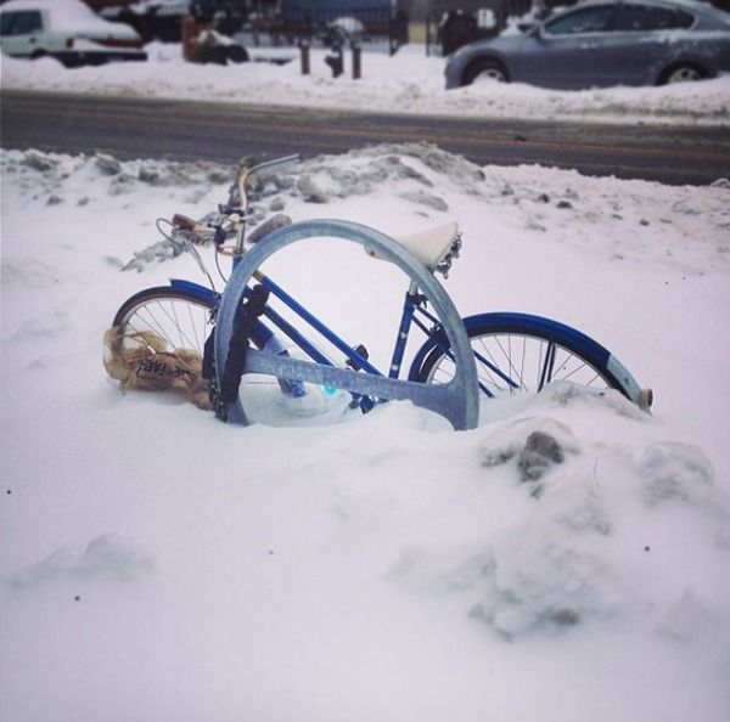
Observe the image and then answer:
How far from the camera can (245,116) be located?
500 inches

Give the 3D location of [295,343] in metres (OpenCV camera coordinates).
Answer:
(-0.27, -0.07, 2.98)

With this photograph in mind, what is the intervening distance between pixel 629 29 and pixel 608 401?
11.5 m

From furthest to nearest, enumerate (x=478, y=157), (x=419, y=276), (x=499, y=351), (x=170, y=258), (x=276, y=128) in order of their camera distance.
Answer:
(x=276, y=128) → (x=478, y=157) → (x=170, y=258) → (x=499, y=351) → (x=419, y=276)

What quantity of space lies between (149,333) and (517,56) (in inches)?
454

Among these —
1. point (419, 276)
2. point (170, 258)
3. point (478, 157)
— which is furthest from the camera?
point (478, 157)

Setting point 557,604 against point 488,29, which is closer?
point 557,604

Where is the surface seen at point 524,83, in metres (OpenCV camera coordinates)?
(2.73, -4.75, 13.17)

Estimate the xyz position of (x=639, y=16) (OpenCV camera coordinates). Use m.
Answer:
(4.29, -5.40, 12.07)

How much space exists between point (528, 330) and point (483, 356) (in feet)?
0.97

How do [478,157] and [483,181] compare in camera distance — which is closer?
[483,181]

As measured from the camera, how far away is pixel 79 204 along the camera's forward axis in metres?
6.62

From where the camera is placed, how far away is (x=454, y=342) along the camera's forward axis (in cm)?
250

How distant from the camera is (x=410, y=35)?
78.6 ft

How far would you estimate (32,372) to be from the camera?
3.63 m

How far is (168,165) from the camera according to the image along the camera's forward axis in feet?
24.5

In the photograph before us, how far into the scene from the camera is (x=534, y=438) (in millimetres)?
2223

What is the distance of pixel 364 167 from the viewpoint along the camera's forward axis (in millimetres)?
6109

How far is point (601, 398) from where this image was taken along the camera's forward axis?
2.58 m

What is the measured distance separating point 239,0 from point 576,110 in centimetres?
2189

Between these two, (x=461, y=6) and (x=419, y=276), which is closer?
(x=419, y=276)

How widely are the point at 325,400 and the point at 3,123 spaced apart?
11.6m

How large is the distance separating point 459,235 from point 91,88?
1696 centimetres
